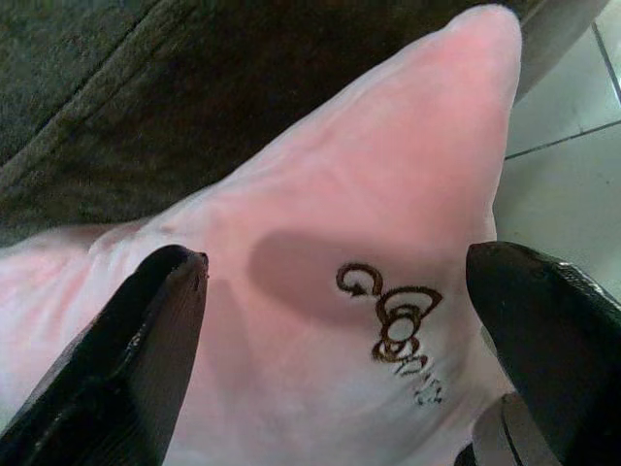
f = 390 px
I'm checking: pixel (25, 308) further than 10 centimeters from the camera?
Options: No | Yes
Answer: Yes
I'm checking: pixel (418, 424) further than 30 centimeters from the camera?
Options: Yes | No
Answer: No
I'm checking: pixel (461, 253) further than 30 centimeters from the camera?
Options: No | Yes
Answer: No
